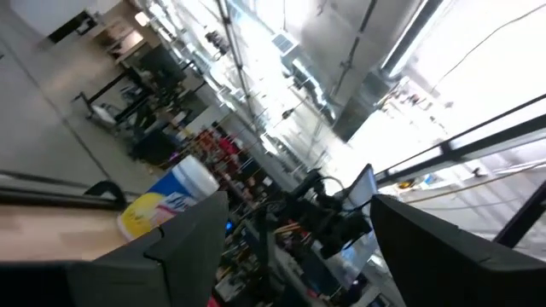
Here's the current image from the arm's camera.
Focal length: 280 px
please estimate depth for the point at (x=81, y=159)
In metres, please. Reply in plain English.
Seen from the camera, the point at (x=81, y=159) lies at a depth of 2.59 m.
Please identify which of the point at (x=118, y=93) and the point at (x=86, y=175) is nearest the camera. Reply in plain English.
In the depth comparison of the point at (x=118, y=93) and the point at (x=86, y=175), the closer one is the point at (x=86, y=175).
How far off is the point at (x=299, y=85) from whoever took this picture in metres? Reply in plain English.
From the lens, the point at (x=299, y=85) is about 4.45 m away.
